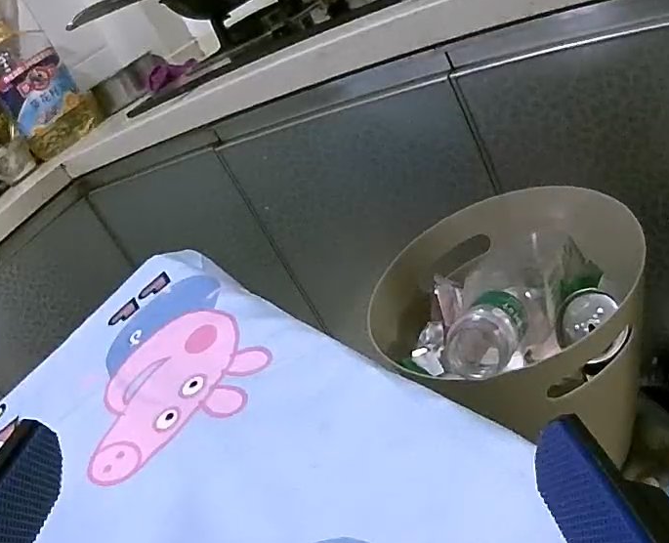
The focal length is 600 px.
Given 61 cm, is the spot at (309, 533) nearer the camera than that?
Yes
Given 200 cm, is the spot at (259, 4) nearer the camera than that?
Yes
Given 300 cm, is the spot at (137, 14) nearer the camera than that?
Yes
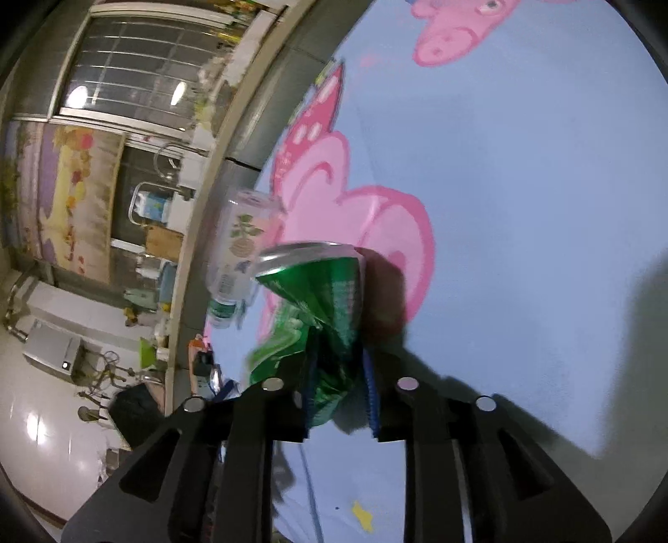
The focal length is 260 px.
Given 33 cm, is the spot at (220, 346) nearer the camera than that?
No
Given 10 cm, is the spot at (320, 112) nearer the camera than that?
No
Given 5 cm, is the spot at (503, 111) nearer the camera than that?
No
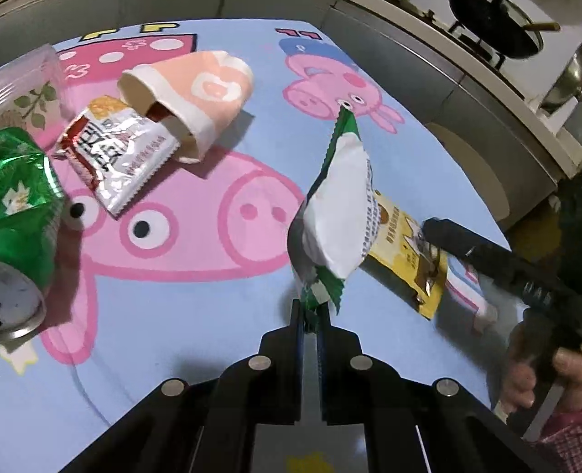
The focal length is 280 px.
Given 20 cm, is the spot at (88, 157) nearer the camera than that?
Yes
Given 40 cm, is the spot at (102, 81) nearer the camera than that?
Yes
Given 40 cm, is the spot at (259, 122) nearer the camera than that?
Yes
